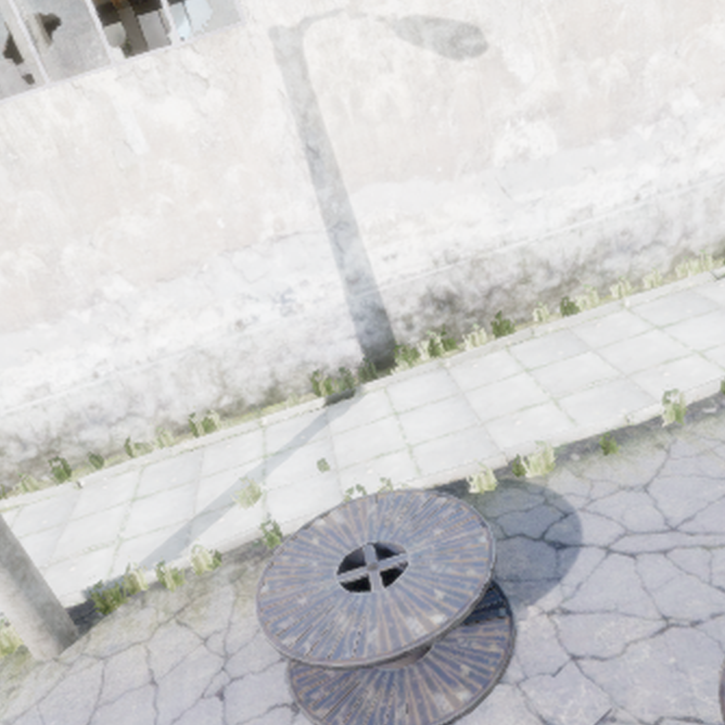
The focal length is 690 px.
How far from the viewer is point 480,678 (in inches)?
214

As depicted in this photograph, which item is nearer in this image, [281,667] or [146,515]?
[281,667]

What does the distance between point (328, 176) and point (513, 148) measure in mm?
2802

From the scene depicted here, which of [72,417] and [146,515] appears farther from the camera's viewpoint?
[72,417]

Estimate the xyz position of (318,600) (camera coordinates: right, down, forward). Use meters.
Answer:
(-0.36, 1.96, 5.61)

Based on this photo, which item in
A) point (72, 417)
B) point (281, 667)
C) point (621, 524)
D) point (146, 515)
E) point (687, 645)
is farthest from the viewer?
point (72, 417)

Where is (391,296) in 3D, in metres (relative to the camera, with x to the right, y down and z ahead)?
(0.47, -1.03, 11.16)

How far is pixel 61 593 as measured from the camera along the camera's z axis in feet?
27.4

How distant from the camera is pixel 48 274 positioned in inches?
408

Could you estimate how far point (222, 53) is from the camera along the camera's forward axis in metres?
9.64

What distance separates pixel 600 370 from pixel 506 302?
2456 millimetres

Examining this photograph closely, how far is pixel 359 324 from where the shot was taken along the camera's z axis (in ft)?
36.9

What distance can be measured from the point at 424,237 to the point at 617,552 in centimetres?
603

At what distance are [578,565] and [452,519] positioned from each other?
1.34 metres

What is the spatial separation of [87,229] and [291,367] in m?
3.66

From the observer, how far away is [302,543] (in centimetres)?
637

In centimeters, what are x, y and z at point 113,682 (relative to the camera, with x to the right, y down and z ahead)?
(-244, 316, 669)

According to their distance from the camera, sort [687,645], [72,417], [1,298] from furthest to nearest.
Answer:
[72,417], [1,298], [687,645]

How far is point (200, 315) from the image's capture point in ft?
35.7

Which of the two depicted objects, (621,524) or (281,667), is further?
(621,524)

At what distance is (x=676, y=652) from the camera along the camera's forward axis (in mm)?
5205

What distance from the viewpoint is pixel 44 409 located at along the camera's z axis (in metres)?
11.1

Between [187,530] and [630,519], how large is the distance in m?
5.35
